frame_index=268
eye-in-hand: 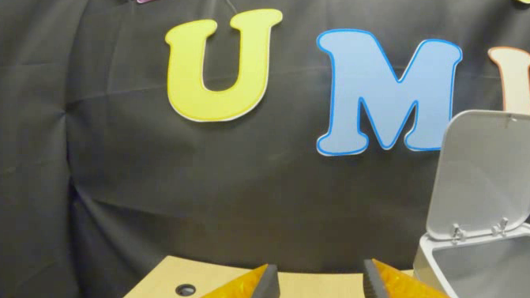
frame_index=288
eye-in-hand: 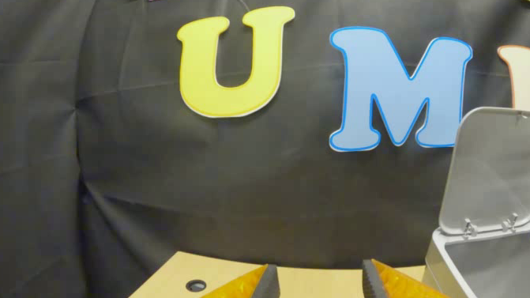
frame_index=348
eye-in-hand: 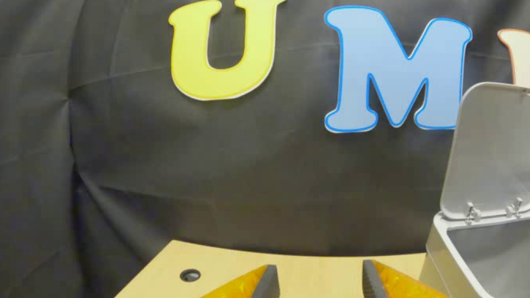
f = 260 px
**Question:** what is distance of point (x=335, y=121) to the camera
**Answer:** Looks like 0.518 metres.

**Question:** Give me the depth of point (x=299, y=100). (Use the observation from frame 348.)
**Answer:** Roughly 0.551 metres from the viewpoint.

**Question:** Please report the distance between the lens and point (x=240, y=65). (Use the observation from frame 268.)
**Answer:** Close to 0.568 metres.

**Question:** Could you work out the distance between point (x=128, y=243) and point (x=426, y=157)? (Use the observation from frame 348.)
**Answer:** Roughly 1.045 metres.

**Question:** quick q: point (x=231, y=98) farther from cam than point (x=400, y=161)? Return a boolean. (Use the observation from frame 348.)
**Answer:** true

